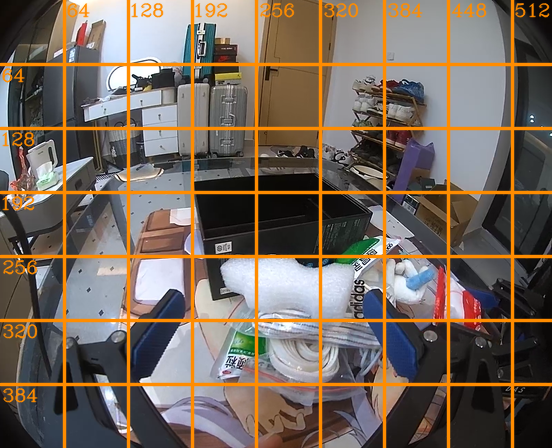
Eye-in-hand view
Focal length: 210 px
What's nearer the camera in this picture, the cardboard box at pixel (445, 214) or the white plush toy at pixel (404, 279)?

the white plush toy

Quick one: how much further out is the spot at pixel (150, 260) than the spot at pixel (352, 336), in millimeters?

100 mm

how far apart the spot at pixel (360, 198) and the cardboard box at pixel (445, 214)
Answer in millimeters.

1001 mm

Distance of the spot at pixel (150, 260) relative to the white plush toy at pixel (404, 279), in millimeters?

272 mm

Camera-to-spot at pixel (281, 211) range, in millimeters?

293 mm

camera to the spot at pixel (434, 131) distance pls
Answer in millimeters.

1158 mm

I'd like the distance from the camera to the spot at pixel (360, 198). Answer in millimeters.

436 mm

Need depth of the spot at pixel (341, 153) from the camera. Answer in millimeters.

2083 mm

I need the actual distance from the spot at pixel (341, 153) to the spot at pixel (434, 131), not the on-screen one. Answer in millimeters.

1065 mm

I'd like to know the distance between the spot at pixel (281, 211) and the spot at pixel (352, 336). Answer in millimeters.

202 mm

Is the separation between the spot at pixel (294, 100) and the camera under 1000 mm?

no

